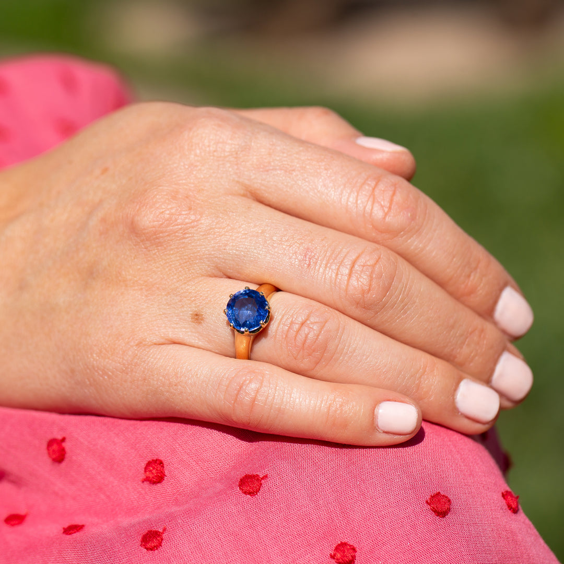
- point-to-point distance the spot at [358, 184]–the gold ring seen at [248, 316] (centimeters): 4
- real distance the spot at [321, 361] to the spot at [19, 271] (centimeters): 9
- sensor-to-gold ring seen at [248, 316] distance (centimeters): 22
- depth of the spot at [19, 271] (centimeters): 25
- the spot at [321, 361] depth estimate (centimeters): 22
